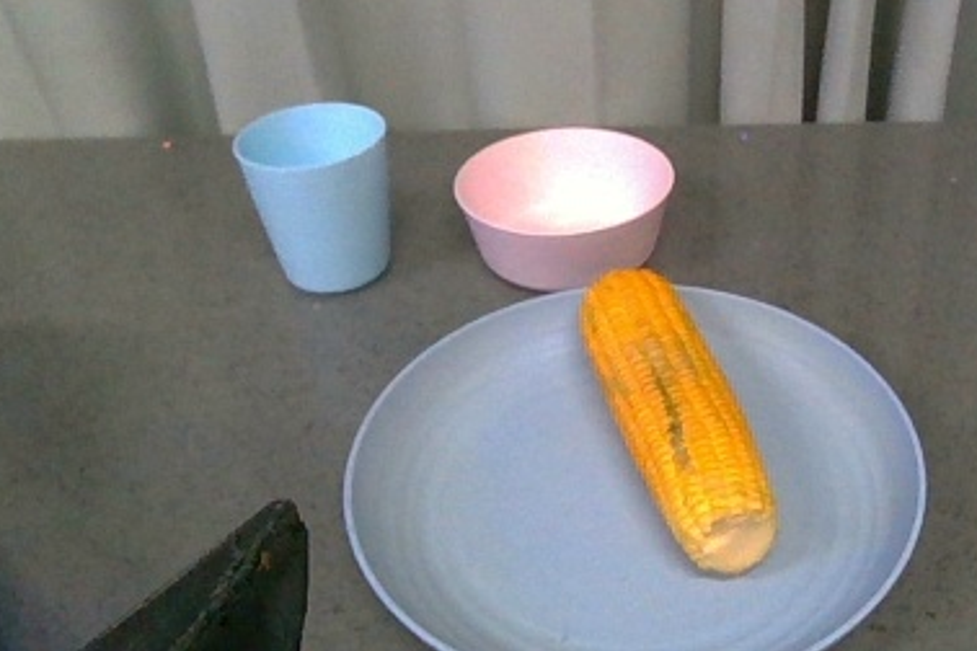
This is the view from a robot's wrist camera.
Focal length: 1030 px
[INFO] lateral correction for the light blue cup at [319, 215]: left
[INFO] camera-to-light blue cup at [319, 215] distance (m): 0.511
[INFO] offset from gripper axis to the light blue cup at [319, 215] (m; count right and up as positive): -0.171, -0.153
